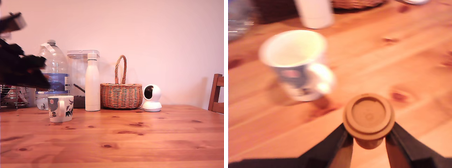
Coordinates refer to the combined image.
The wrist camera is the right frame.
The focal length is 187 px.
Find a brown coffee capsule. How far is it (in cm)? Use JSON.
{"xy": [368, 116], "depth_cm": 10.7}
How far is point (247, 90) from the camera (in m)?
0.31
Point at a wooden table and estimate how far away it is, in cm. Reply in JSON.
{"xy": [433, 83], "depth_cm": 29.7}
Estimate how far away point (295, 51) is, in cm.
28.0
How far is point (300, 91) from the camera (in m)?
0.26
